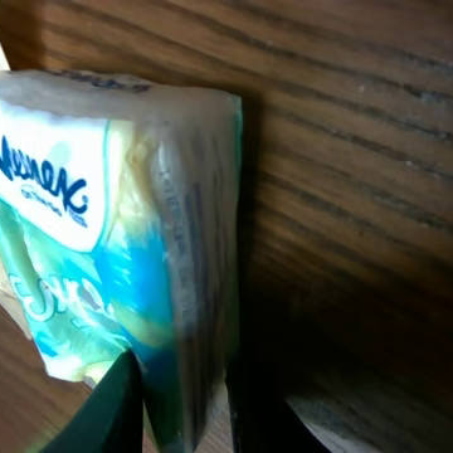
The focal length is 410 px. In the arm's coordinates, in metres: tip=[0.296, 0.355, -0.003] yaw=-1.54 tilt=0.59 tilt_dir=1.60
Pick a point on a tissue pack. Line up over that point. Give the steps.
Tissue pack: at (102, 215)
Spot straight below the gripper: (198, 374)
Error right in the image ≈ -0.005 m
Error up in the image ≈ 0.046 m
Image right, in the arm's axes = (cos(yaw), sin(yaw)) = (cos(-1.54), sin(-1.54)) = (0.031, -1.000)
Image up, in the arm's axes = (-sin(yaw), cos(yaw)) = (1.000, 0.031)
Move = error right * image right + error up * image up = -0.005 * (0.031, -1.000) + 0.046 * (1.000, 0.031) = (0.046, 0.006) m
Target = tip + move = (0.296, 0.355) + (0.046, 0.006) = (0.342, 0.361) m
Distance to move = sqrt(0.046^2 + 0.006^2) = 0.046 m
Lined up already (within 0.02 m)? 0.046 >= 0.02, so no
